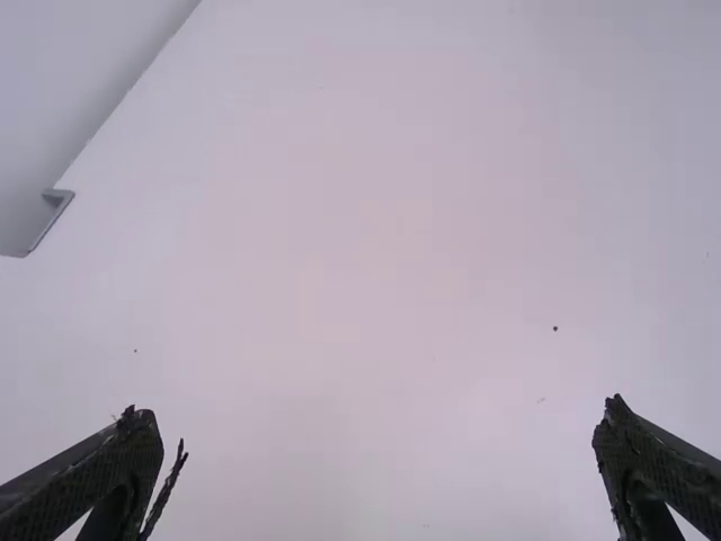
1. Quick one: the spot at pixel (140,198) nearer the lens than the spot at pixel (196,440)?
a: No b: Yes
a: No
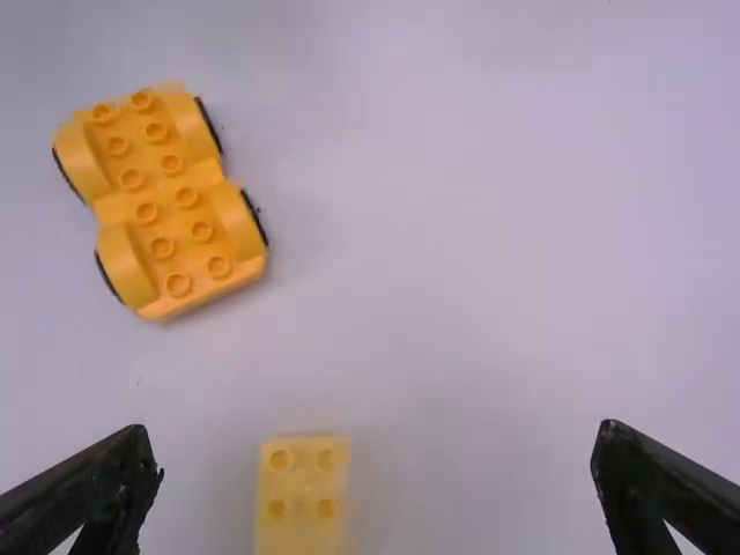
2. Quick one: the spot at pixel (708,75) nearer the lens than the spot at pixel (50,46)?
a: Yes b: No
b: No
